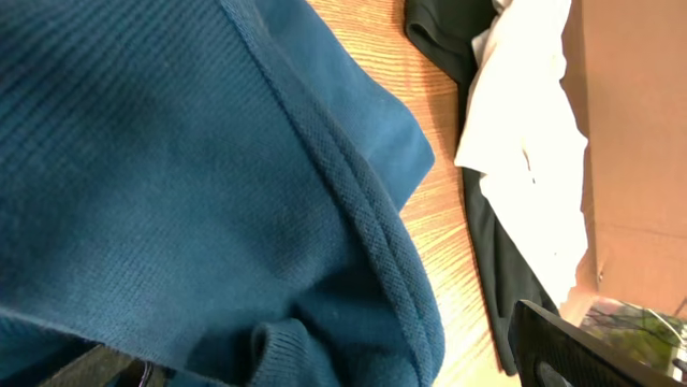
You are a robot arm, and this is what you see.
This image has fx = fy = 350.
Distance and direction, both horizontal and vertical, from the gripper's aim to the black cloth at pixel (444, 22)?
1) left: 83 mm and up: 74 mm 2) right: 83 mm and up: 74 mm 3) right: 83 mm and down: 74 mm 4) left: 83 mm and down: 74 mm

2

Compute the distance between the fingertips and the white garment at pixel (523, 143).
1) 565 mm 2) 293 mm

2

If we only count the gripper's forward direction, how far is the black cloth at pixel (444, 22) from the fingertips?
1) 1156 mm 2) 534 mm 3) 246 mm 4) 114 mm

3

